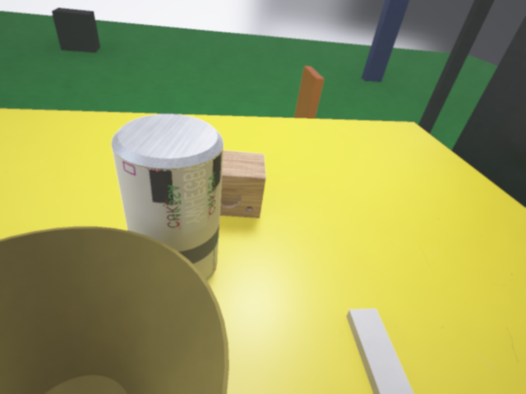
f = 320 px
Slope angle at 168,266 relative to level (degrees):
61
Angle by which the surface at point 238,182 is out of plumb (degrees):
0
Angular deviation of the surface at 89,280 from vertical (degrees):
31
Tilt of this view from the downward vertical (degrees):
53
